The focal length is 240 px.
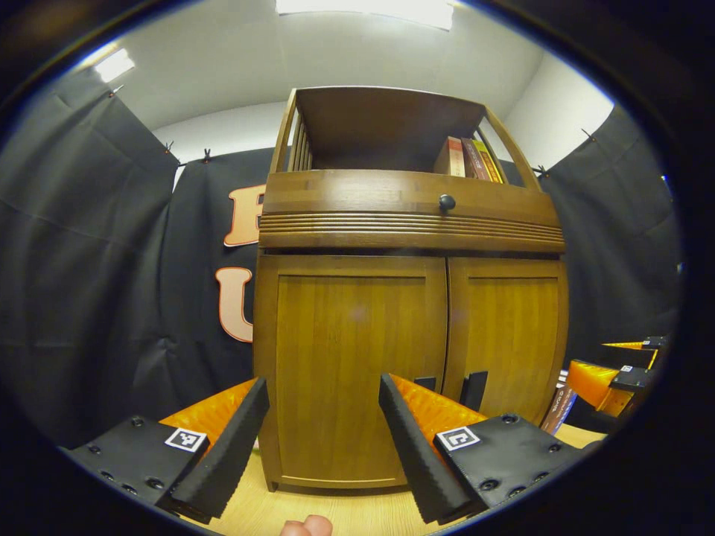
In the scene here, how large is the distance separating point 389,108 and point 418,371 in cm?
75.7

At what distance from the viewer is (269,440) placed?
0.886 feet

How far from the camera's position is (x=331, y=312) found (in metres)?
0.317

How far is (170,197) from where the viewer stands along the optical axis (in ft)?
2.581

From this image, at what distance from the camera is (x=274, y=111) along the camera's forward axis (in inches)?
55.09

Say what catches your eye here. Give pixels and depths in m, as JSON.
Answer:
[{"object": "round black knob", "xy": [446, 202], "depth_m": 0.331}, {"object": "brown wooden shoe cabinet", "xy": [405, 216], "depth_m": 0.340}]

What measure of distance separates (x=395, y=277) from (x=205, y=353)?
876 mm

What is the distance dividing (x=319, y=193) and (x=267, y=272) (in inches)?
6.19

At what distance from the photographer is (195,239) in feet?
2.734

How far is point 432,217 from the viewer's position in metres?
0.342

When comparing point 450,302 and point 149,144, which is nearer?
point 450,302

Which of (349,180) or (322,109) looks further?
(322,109)

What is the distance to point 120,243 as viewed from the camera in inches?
19.83

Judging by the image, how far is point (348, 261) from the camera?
32.8cm

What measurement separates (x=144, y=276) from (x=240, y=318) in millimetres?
427

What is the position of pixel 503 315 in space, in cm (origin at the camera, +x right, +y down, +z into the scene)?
(23.8, 8.3, 32.7)

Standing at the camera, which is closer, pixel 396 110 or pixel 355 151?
pixel 396 110

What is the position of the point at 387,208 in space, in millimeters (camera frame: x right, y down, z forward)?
(46, -99, 342)
